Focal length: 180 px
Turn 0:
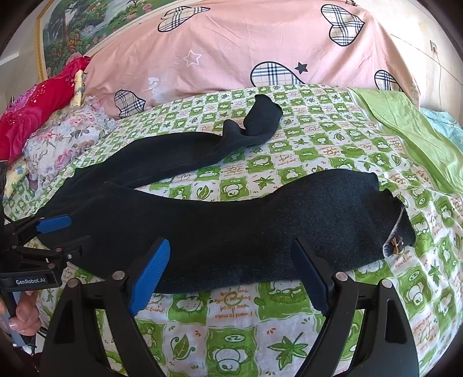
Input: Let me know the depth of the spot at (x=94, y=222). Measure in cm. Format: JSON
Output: {"estimate_cm": 21.5}
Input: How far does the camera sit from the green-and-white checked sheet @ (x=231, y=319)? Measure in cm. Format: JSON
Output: {"estimate_cm": 11.1}
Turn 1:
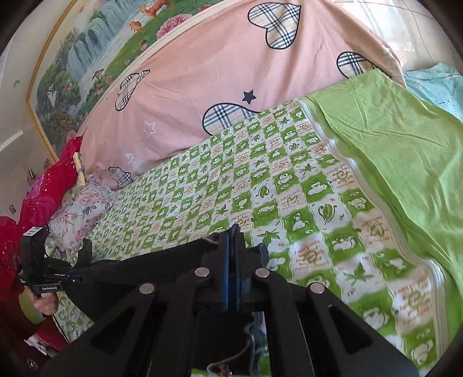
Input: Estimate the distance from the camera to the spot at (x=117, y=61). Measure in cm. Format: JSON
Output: {"estimate_cm": 58.9}
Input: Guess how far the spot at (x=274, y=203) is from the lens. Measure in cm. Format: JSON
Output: {"estimate_cm": 25.1}
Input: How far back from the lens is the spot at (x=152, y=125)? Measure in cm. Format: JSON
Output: {"estimate_cm": 55.4}
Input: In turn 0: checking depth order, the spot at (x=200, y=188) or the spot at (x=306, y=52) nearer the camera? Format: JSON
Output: {"estimate": "spot at (x=200, y=188)"}
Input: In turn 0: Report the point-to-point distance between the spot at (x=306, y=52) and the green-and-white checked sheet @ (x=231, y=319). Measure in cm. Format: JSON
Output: {"estimate_cm": 67.6}
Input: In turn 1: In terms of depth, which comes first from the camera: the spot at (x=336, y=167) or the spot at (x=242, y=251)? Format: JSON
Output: {"estimate": "spot at (x=242, y=251)"}
